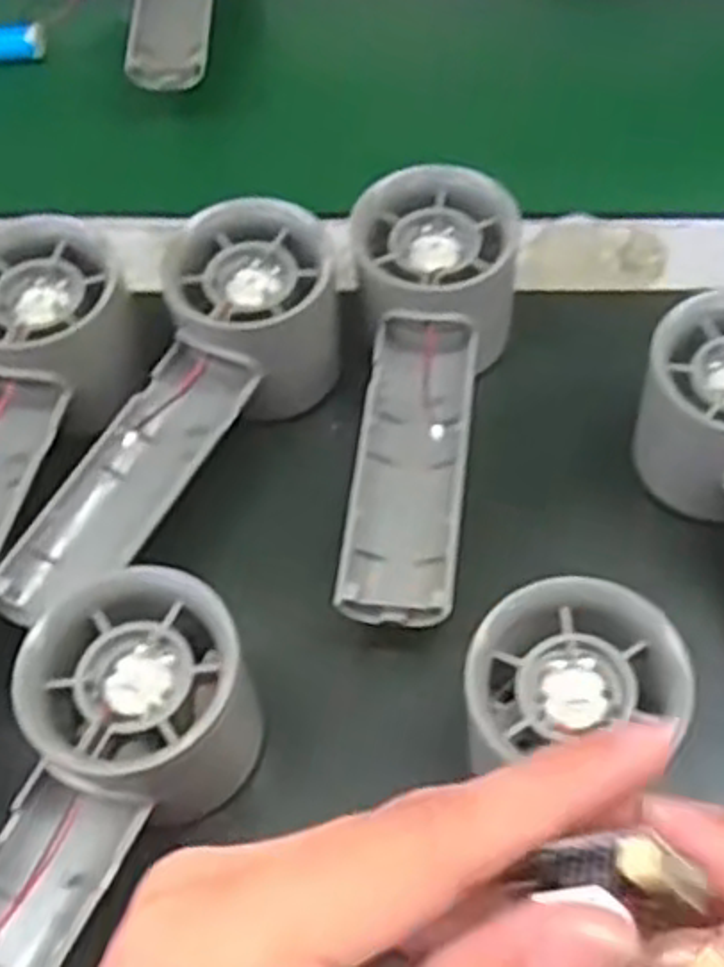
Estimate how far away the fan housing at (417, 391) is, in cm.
35.1
